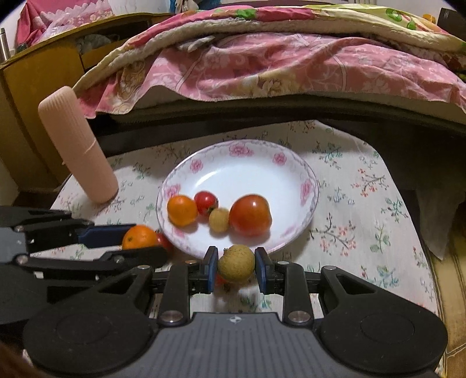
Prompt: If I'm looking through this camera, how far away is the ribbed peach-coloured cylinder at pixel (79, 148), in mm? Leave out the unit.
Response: 231

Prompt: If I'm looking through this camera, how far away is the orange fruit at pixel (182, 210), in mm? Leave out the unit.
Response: 226

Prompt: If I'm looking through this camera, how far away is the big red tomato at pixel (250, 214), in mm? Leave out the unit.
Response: 203

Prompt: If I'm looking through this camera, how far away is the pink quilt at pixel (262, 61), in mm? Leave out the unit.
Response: 258

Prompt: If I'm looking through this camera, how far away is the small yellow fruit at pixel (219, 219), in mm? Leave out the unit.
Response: 229

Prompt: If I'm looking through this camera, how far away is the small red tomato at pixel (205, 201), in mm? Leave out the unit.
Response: 240

